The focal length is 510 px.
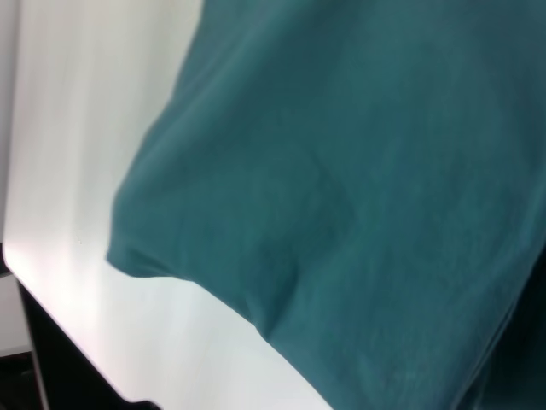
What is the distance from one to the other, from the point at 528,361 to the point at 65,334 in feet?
1.585

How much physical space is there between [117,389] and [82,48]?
0.332 metres

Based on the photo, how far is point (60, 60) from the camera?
1.882 ft

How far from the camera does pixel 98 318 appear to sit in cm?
48.9

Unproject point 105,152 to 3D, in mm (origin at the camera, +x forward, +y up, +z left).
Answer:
(486, 52, 161)

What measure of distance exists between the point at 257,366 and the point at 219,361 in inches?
1.63

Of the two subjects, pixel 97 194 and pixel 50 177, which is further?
pixel 50 177

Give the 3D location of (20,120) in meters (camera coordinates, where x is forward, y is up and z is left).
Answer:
(0.683, 0.115, 0.336)

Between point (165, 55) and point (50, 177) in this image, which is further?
point (50, 177)

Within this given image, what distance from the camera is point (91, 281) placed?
503 millimetres

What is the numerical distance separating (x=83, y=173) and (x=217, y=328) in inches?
10.39

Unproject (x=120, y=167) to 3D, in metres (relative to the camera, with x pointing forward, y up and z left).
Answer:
(0.461, 0.035, 0.140)

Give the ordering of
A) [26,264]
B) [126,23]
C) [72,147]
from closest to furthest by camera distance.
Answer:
[126,23], [72,147], [26,264]

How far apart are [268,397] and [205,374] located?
7.0 centimetres

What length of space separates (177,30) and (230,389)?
0.848 ft

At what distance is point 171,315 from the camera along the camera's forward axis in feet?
1.276

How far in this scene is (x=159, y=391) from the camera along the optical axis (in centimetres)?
40.4

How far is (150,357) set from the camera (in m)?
0.415

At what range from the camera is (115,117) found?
1.538ft

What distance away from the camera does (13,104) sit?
2.345 ft

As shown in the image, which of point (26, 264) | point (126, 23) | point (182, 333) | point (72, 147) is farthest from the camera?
point (26, 264)

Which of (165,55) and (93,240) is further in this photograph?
(93,240)

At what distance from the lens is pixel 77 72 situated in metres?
0.536
